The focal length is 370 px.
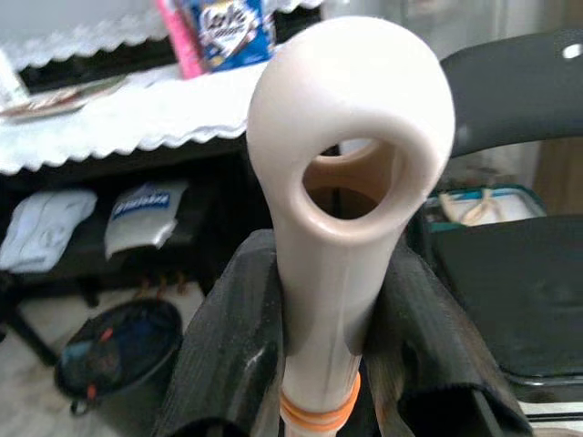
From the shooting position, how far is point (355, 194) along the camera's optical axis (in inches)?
2.80

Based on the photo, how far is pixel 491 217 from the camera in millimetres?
1038

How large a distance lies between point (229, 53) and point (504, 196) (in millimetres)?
888

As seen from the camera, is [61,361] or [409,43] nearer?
[409,43]

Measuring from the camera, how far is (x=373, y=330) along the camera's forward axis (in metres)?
0.075

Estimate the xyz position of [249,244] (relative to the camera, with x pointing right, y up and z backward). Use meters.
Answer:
(-0.010, -0.005, -0.081)

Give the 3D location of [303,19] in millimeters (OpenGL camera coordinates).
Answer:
(22, 490, -893)

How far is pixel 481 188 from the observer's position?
1.141 m

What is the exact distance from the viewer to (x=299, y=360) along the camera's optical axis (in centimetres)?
8.4

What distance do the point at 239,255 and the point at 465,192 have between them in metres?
1.185

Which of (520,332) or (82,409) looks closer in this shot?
(520,332)

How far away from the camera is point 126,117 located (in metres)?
0.761

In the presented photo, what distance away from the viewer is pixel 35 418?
1.005 metres

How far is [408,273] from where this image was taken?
0.071 meters

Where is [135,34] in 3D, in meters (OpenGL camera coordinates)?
(-0.408, 0.477, -0.934)

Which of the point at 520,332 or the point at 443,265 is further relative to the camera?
the point at 443,265

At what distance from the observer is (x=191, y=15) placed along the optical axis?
0.733 metres

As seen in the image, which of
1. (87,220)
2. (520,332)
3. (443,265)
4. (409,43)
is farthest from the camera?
(87,220)

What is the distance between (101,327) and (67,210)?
30.2cm

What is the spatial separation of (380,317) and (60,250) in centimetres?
98.2

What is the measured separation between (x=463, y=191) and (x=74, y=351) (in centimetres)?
113.9

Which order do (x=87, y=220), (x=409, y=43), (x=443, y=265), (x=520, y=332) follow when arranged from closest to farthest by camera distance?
(x=409, y=43) < (x=520, y=332) < (x=443, y=265) < (x=87, y=220)

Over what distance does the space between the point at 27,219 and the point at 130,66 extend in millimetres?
470
